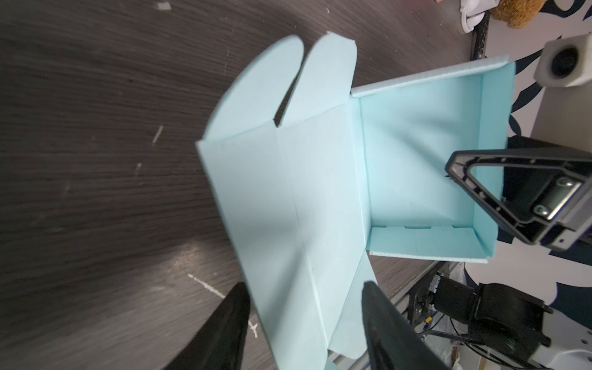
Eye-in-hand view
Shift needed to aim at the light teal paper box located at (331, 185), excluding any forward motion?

Right 0.9 in, up 0.5 in

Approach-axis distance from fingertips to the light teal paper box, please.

3.0 in

